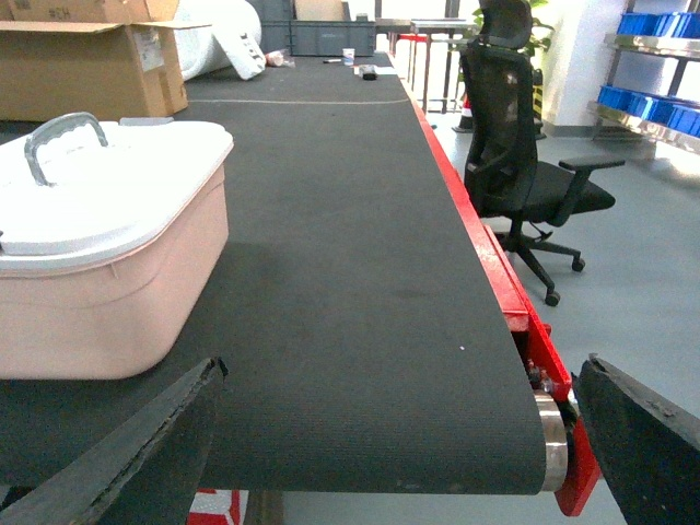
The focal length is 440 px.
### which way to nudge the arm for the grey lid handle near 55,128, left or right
left

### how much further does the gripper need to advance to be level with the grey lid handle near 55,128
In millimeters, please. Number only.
325

